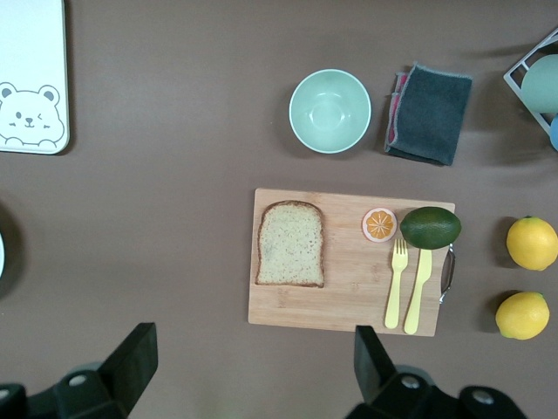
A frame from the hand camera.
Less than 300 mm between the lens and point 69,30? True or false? False.
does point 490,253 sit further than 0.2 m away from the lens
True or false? True.
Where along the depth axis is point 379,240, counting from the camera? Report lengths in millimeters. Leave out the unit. 558
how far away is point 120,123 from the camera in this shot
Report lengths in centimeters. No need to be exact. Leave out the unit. 56
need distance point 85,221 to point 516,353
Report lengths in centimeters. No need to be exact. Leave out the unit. 80
